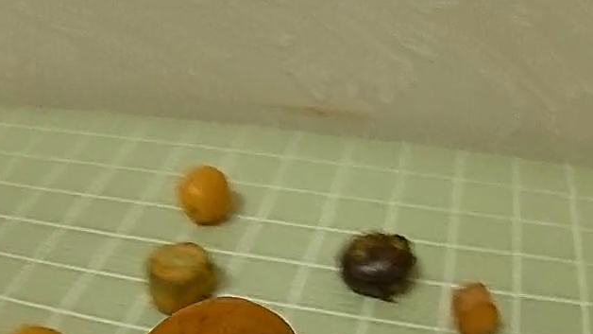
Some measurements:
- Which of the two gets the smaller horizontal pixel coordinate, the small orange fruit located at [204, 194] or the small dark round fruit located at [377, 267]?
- the small orange fruit
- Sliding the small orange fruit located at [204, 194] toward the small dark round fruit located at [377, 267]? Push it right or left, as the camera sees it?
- right
